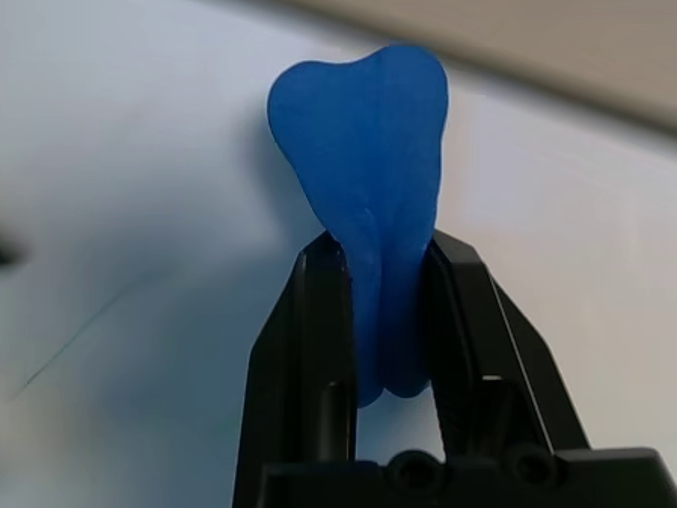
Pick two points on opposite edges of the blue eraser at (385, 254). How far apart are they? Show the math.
Real size ≈ 7.1 cm
Opposite edges: (350, 63), (411, 395)
Size in the image = √((411 − 350)² + (395 − 63)²) = 338 px
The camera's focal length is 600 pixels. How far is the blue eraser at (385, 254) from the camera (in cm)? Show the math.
Depth = focal length × real size ÷ size in the image = 600 × 7.1 ÷ 338 = 12.6 cm
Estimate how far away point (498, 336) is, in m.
0.093
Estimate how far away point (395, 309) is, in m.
0.122
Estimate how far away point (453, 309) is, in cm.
9.9
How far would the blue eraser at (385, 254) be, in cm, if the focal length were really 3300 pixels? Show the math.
Depth = focal length × real size ÷ size in the image = 3300 × 7.1 ÷ 338 = 69.3 cm
